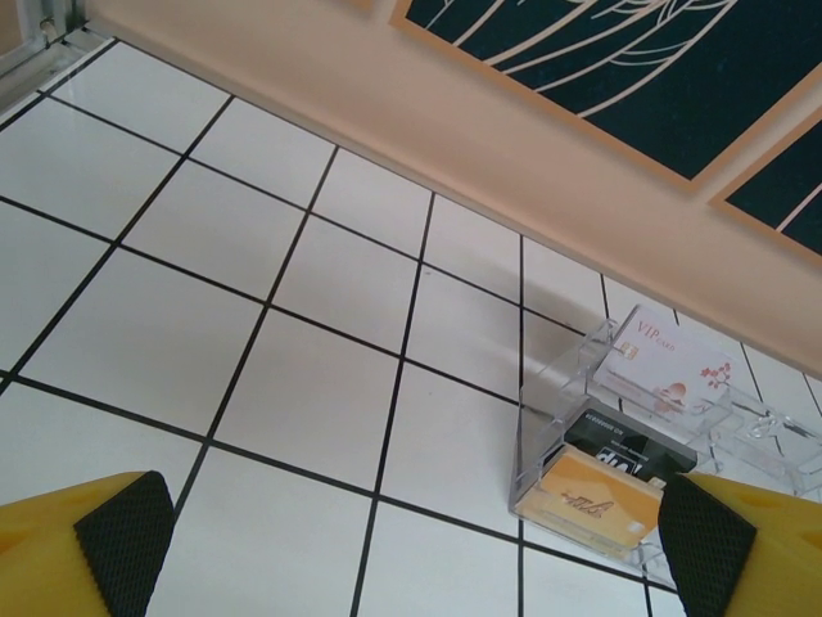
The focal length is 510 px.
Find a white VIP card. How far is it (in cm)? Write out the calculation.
Position in the image: (658, 366)
Edges: (646, 407), (689, 333)
Size in pixels = sqrt((689 - 646)^2 + (407 - 333)^2) = 86 px
True size: about 5.5 cm
Depth = focal length * true size / size in pixels = 510 * 5.5 / 86 = 32.6 cm
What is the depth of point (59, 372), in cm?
26.0
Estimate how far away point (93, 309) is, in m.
0.286
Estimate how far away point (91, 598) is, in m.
0.073
